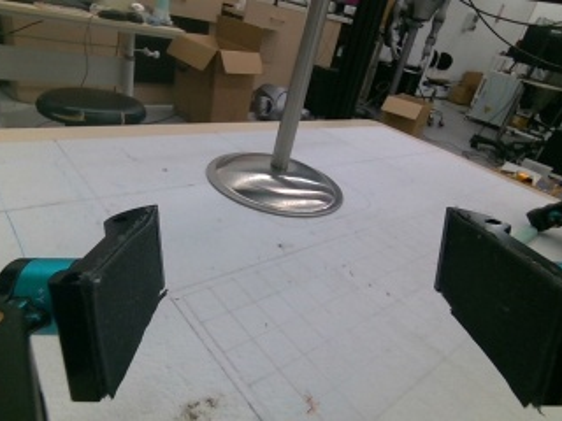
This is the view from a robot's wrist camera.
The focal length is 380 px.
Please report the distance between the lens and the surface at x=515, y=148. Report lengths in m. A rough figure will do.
3.46
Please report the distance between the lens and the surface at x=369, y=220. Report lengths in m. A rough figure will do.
0.39
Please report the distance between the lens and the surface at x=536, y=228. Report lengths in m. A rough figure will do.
0.46
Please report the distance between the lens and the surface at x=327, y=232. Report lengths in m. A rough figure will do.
0.35
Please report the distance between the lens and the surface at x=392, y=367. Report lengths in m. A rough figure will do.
0.23
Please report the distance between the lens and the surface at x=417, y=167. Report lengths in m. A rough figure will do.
0.58
